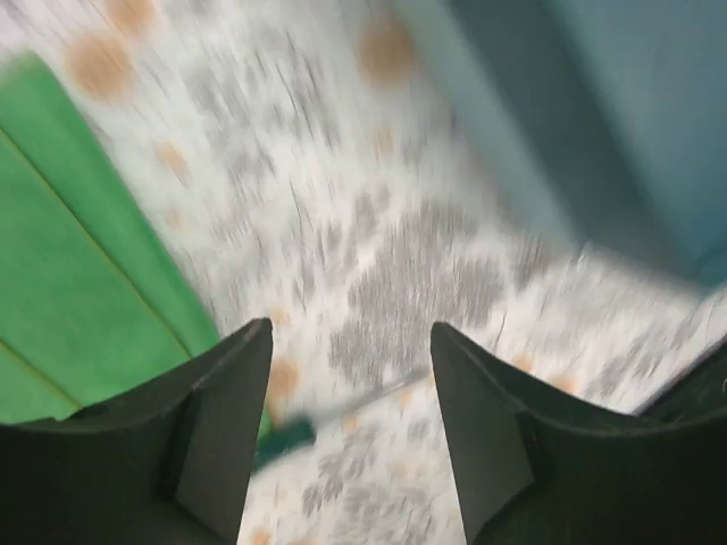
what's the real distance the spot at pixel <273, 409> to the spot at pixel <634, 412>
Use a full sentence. In the real scene, the spot at pixel <273, 409> and the spot at pixel <634, 412> are separated by 11.8 in, point to point.
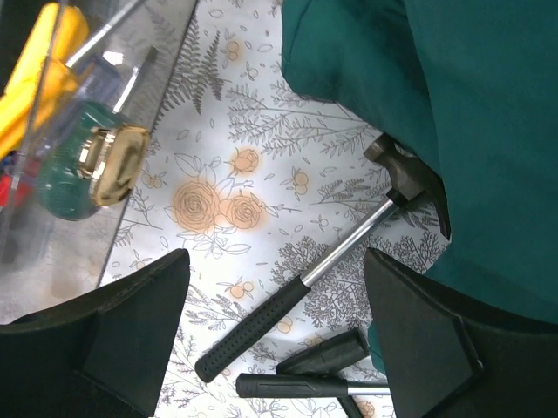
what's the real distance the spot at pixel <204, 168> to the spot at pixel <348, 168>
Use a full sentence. In the real scene, the spot at pixel <204, 168> and the spot at pixel <348, 168> are separated by 4.4 in, point to point.
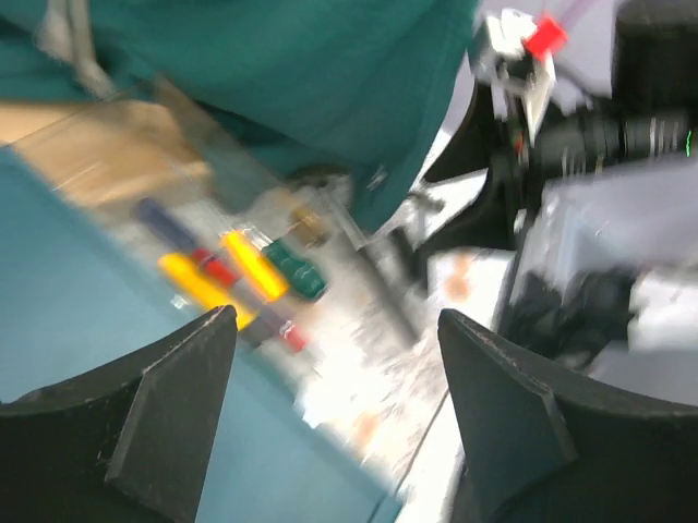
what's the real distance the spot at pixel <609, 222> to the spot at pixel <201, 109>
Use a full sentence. In the real scene, the spot at pixel <609, 222> and the spot at pixel <201, 109> are separated by 27.0 in, point to point.
